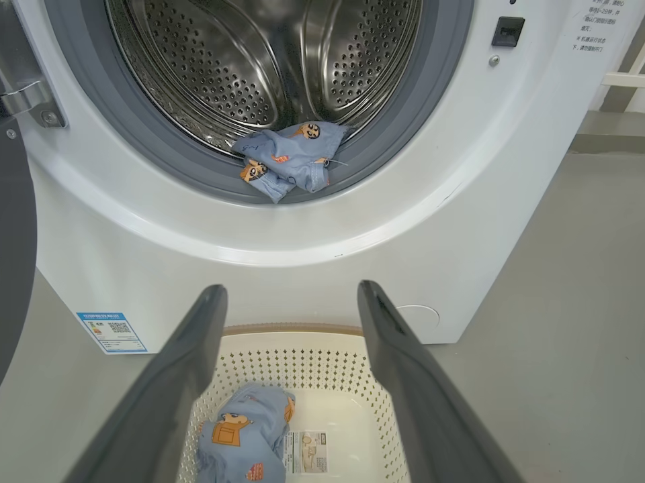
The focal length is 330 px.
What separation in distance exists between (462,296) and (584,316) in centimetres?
33.4

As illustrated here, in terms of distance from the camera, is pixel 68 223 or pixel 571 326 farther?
pixel 571 326

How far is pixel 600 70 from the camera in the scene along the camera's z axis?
0.27m

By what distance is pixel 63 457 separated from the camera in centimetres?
39.9

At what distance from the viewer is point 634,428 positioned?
0.47 m

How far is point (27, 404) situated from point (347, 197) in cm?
54.5

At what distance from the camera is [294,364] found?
0.47 m

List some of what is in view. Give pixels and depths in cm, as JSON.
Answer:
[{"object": "gasket", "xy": [175, 162], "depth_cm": 30.5}]

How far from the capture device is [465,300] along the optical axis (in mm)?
467

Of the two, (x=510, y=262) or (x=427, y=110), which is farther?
(x=510, y=262)

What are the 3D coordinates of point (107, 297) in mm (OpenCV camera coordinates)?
(-271, 72, 399)

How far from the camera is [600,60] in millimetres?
262

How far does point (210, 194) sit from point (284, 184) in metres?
0.08

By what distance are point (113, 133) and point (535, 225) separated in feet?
2.90

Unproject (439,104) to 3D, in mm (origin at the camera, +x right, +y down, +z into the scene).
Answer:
(105, -122, 296)

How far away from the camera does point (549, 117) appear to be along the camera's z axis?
0.29 metres

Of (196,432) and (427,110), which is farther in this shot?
(196,432)

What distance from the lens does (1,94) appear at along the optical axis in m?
0.21
